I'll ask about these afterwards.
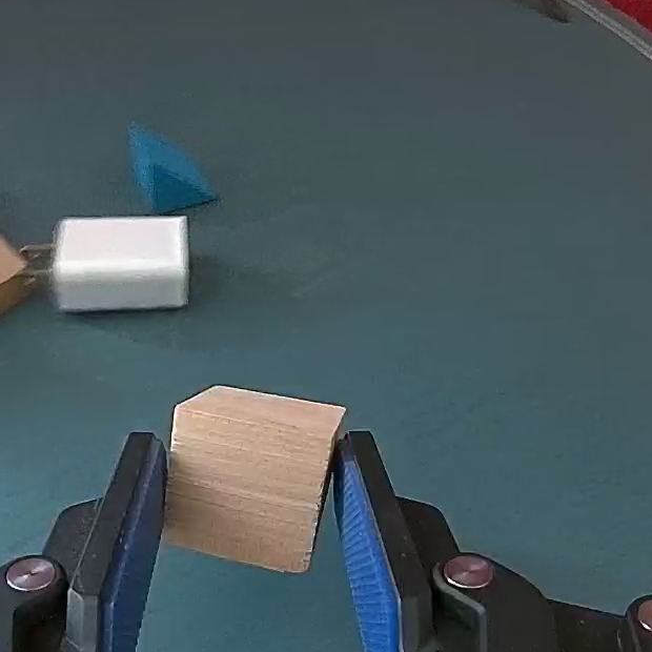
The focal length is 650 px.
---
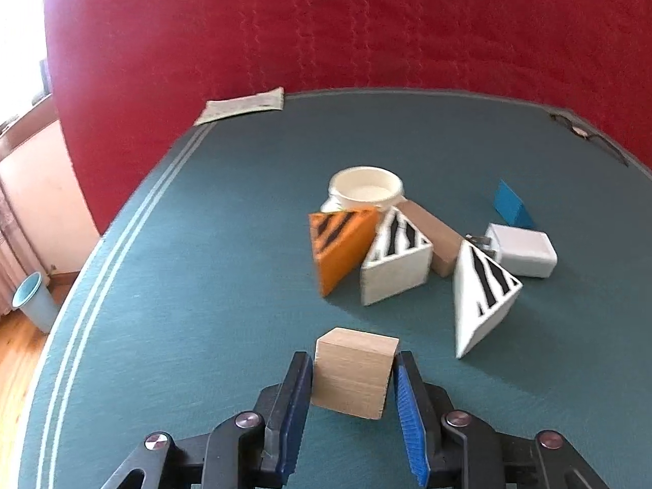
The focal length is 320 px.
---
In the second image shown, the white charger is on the right.
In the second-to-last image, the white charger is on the left.
